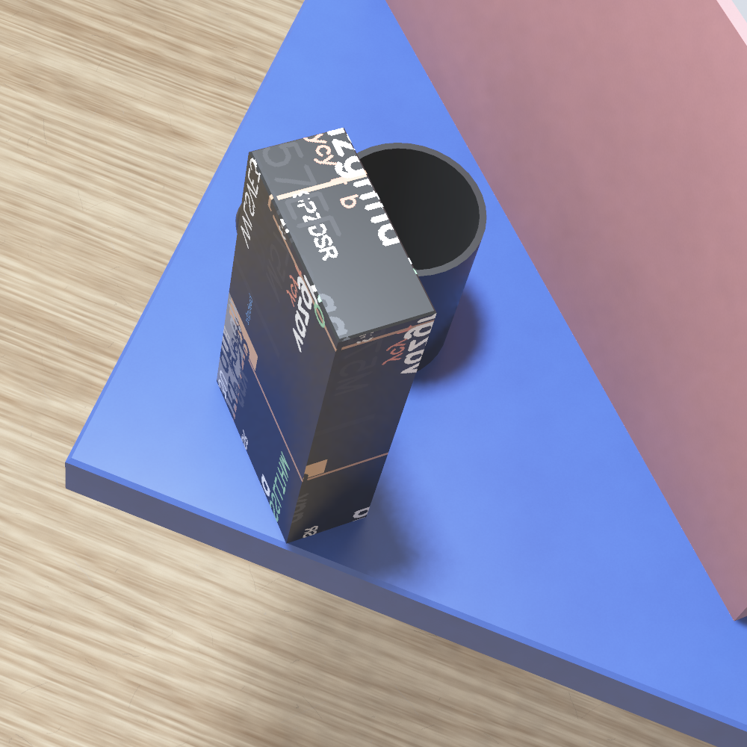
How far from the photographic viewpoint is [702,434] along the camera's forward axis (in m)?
0.71

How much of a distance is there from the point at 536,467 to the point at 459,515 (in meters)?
0.04

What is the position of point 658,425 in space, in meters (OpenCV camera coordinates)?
(0.123, 0.022, 0.740)

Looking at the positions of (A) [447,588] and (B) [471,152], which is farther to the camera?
(B) [471,152]

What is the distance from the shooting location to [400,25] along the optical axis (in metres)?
0.86

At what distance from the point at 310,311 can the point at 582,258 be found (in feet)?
0.67

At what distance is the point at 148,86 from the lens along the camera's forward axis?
2000mm

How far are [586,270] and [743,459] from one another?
0.12 m

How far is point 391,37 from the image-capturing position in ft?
2.83

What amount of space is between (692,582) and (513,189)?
201 millimetres

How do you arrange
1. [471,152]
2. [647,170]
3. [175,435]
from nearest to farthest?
[647,170]
[175,435]
[471,152]

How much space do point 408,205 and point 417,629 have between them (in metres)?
1.02

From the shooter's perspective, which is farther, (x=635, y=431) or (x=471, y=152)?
(x=471, y=152)

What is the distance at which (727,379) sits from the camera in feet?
2.22

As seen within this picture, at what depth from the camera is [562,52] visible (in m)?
0.72

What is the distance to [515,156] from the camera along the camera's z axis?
0.79 metres

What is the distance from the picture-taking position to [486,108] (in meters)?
0.80

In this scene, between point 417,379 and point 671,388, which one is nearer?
point 671,388

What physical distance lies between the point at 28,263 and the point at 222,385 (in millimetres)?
1166

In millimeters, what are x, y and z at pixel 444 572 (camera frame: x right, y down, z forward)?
(30, 84, 722)

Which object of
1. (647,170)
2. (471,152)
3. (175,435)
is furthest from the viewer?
(471,152)

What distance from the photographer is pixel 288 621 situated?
5.583 ft

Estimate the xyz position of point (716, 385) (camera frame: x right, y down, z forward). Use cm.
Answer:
(13.7, 0.5, 68.5)
